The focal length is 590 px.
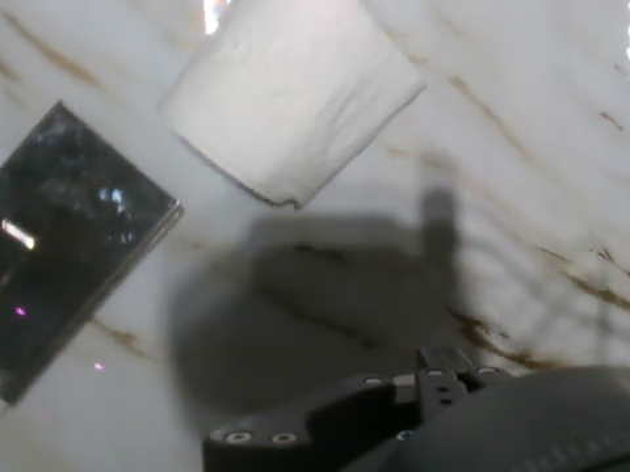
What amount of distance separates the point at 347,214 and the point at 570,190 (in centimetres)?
16.5

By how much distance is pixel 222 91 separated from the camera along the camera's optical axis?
0.308m

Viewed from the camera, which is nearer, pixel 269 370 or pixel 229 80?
pixel 229 80

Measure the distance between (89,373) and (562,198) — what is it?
0.360 meters

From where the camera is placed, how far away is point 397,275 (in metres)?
0.429

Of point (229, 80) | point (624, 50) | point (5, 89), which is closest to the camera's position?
point (229, 80)

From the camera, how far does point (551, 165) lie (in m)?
0.422

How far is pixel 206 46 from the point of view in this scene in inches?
12.52

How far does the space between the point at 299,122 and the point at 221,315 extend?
0.169 m

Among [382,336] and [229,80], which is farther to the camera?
[382,336]

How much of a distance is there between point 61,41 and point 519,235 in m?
0.334

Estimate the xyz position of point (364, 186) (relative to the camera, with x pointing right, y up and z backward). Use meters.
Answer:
(0.035, 0.034, -0.414)

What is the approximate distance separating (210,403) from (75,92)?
231mm

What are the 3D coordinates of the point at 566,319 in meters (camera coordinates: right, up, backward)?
(0.193, -0.064, -0.447)

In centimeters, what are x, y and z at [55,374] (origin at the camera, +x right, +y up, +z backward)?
(-17.9, -9.6, -42.2)

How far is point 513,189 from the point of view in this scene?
0.423 m

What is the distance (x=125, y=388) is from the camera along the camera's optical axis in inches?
16.87

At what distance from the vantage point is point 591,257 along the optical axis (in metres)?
0.439

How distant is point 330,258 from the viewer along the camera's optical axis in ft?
1.385

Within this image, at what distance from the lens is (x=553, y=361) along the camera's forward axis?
453 mm

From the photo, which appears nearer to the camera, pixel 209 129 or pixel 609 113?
pixel 209 129

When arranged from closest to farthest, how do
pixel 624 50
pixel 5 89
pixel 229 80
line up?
pixel 229 80 → pixel 5 89 → pixel 624 50

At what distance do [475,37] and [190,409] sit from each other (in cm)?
33.0
